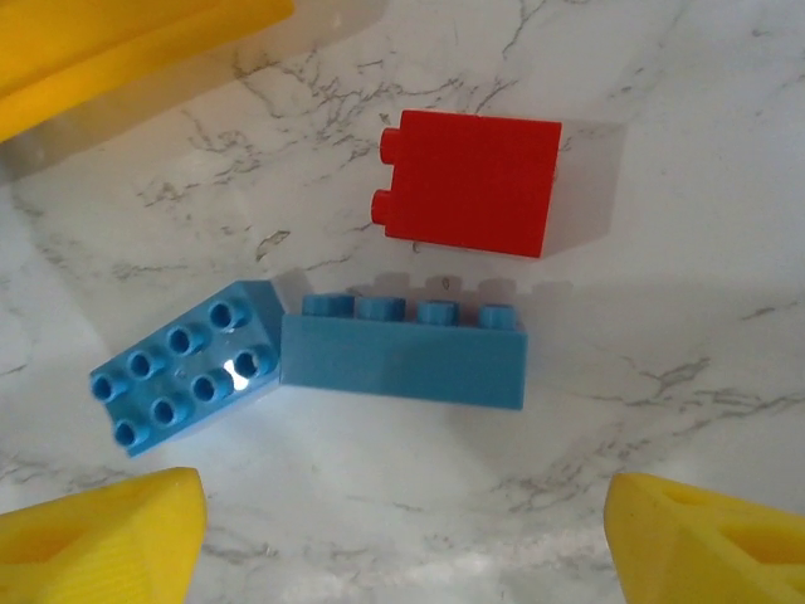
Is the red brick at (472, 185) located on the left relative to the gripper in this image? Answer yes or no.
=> No
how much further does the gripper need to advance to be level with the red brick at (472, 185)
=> 5.0 centimeters
